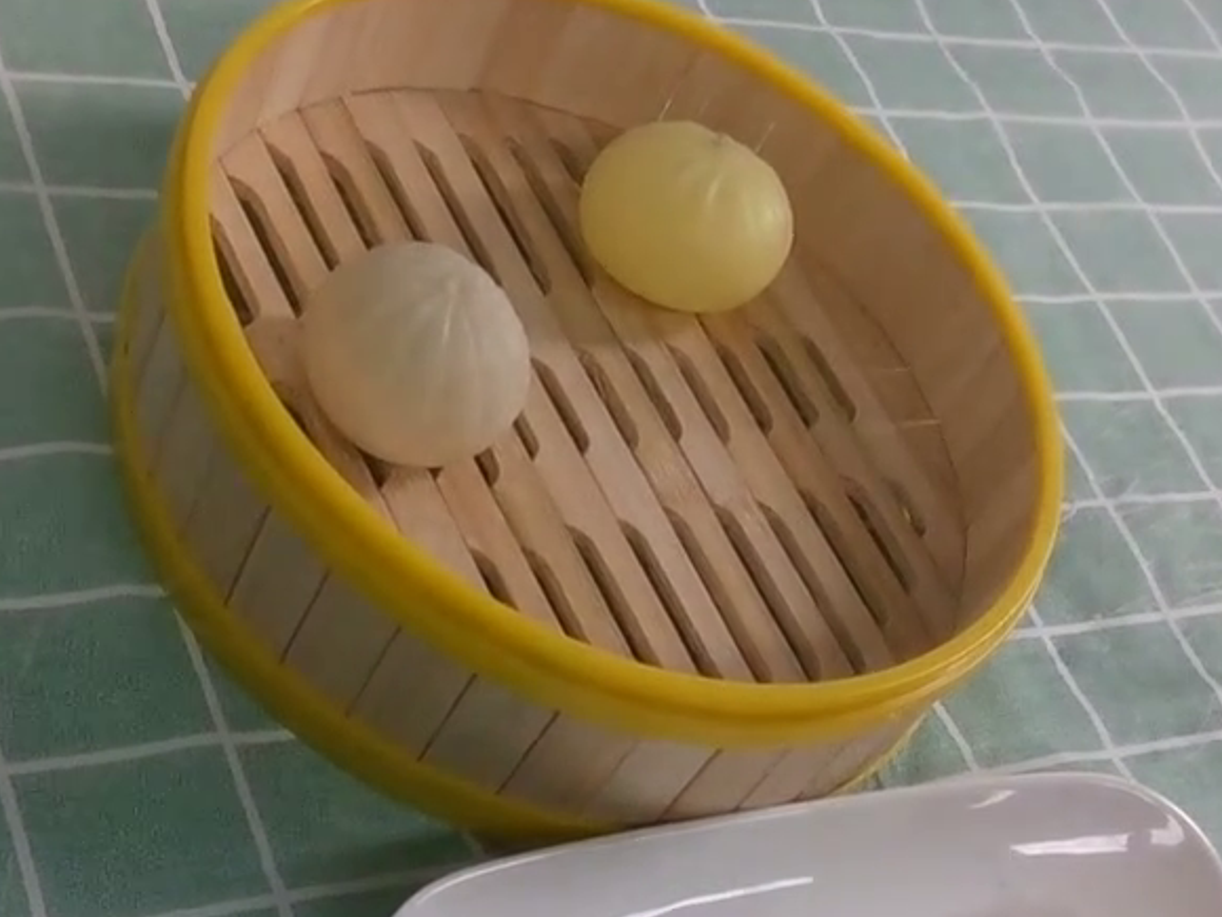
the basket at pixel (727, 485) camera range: 47.3cm.
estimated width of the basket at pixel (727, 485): 20.4cm.
